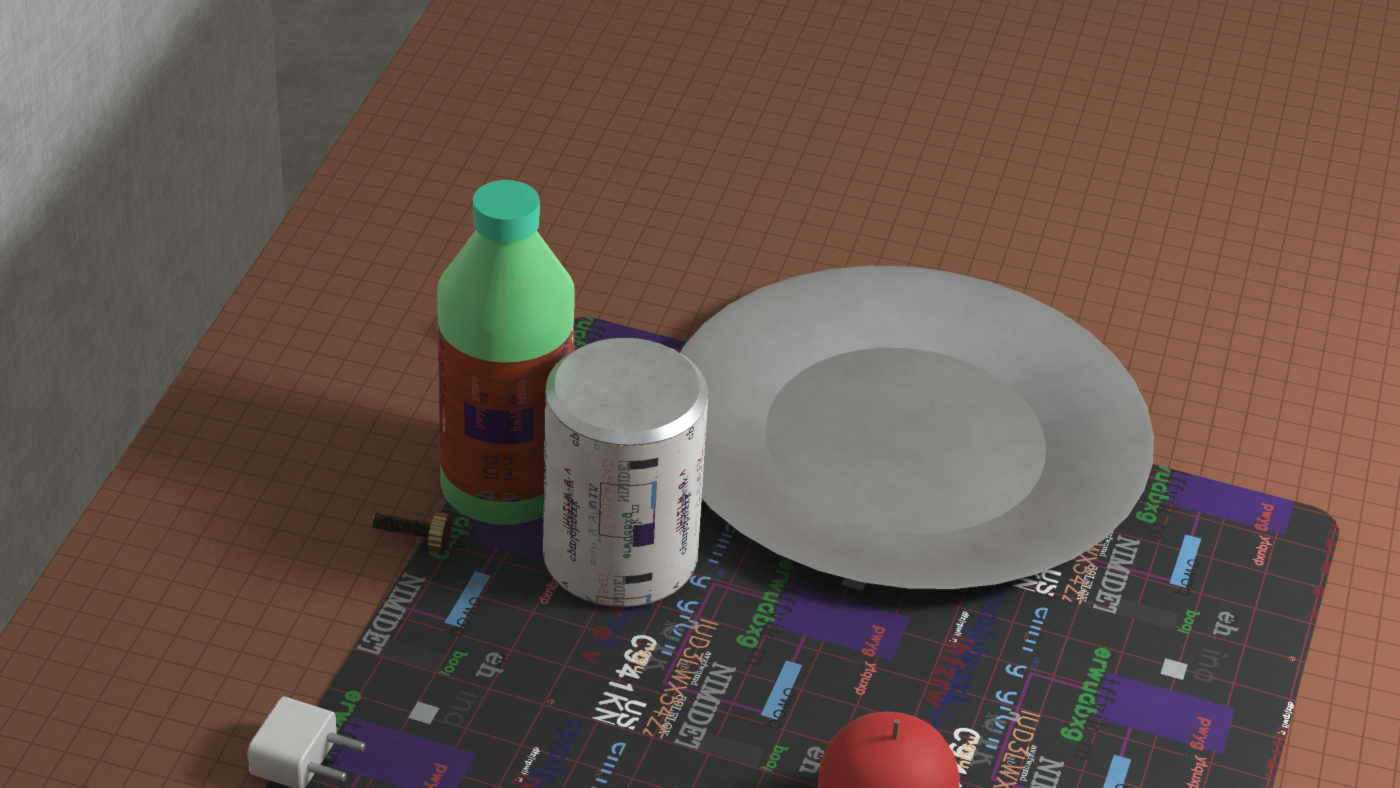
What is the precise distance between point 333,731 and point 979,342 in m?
0.423

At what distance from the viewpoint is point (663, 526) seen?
1285mm

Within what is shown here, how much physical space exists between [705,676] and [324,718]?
0.583 ft

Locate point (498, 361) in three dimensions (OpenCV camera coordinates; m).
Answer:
(-0.093, -0.015, 1.289)

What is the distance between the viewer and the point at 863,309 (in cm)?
147.8

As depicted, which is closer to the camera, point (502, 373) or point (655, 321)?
point (502, 373)

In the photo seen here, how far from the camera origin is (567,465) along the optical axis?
4.157ft

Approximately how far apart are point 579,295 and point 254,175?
0.714 metres

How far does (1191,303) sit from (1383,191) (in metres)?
0.167

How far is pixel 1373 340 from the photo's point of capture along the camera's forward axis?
1499 millimetres

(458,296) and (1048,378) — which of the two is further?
(1048,378)

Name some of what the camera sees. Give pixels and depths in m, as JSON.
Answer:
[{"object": "plate", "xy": [916, 427], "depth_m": 1.419}, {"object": "charger", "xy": [296, 744], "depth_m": 1.215}]

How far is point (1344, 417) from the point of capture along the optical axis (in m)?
1.449

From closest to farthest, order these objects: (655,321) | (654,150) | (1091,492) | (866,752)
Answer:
1. (866,752)
2. (1091,492)
3. (655,321)
4. (654,150)

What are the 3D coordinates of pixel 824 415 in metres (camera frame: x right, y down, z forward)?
(0.063, 0.011, 1.423)

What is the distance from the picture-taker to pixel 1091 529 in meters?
1.349

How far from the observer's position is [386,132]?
1.601 metres

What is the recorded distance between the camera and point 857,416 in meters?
1.423
